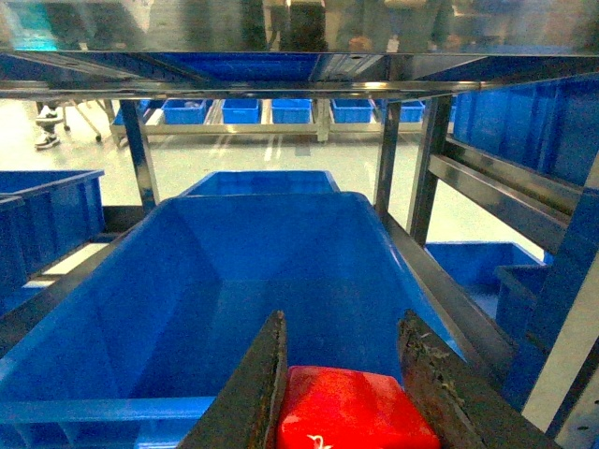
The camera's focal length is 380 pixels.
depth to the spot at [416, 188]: 101.0 cm
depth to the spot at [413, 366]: 8.4 cm
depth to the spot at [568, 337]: 32.6 cm
